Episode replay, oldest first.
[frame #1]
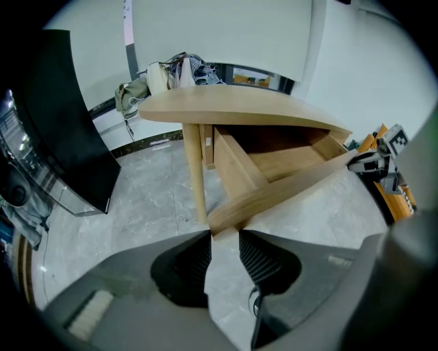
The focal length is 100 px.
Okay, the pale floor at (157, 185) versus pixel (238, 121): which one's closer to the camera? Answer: pixel (238, 121)
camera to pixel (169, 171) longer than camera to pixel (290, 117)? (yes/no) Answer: Yes
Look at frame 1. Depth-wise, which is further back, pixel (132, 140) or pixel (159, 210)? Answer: pixel (132, 140)
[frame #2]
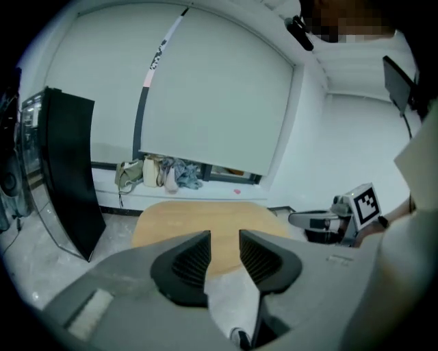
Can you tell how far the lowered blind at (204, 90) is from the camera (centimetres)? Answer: 85.6
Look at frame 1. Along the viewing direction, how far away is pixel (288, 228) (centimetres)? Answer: 43.3
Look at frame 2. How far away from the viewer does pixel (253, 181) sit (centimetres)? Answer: 168.3
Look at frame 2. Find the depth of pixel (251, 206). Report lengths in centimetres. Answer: 87.0
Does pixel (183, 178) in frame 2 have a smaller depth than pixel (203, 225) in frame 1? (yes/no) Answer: No
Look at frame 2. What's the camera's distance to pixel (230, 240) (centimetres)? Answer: 48.5
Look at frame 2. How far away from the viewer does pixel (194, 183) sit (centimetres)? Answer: 103.2
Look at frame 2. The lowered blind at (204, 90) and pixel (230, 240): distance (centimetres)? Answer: 128.7
